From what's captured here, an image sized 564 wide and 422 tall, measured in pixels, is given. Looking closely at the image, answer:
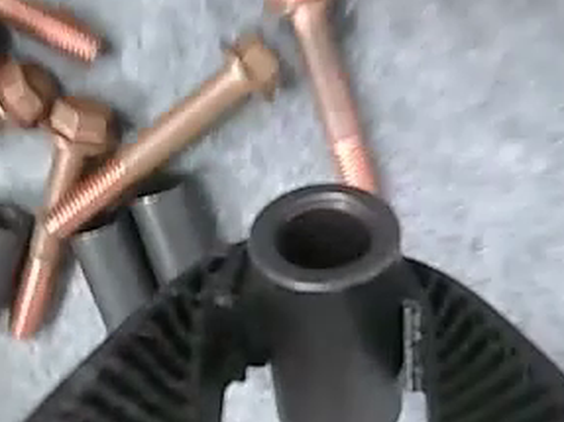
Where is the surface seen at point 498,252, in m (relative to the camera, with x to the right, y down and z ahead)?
(0.059, 0.012, 0.242)

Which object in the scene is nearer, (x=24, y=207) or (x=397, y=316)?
(x=397, y=316)

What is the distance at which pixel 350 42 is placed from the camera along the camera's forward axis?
226 millimetres

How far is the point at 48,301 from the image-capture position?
0.856 ft

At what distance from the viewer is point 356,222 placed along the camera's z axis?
0.124 m

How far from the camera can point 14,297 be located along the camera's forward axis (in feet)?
0.853

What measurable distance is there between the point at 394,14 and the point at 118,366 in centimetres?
14.0

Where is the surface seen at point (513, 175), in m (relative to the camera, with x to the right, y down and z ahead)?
(0.062, -0.009, 0.233)

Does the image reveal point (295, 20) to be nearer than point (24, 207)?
Yes

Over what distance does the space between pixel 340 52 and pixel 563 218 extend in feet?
0.247

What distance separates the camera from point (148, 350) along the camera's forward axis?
113 mm

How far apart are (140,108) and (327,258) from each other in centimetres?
12.1

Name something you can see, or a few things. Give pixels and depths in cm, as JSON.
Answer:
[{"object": "upright black sleeve", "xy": [333, 336], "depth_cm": 11.8}]

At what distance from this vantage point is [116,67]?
0.237m

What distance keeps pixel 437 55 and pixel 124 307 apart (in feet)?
0.350

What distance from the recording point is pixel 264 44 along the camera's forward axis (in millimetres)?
223

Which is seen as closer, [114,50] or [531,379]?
[531,379]

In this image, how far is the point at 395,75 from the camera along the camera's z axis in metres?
0.227
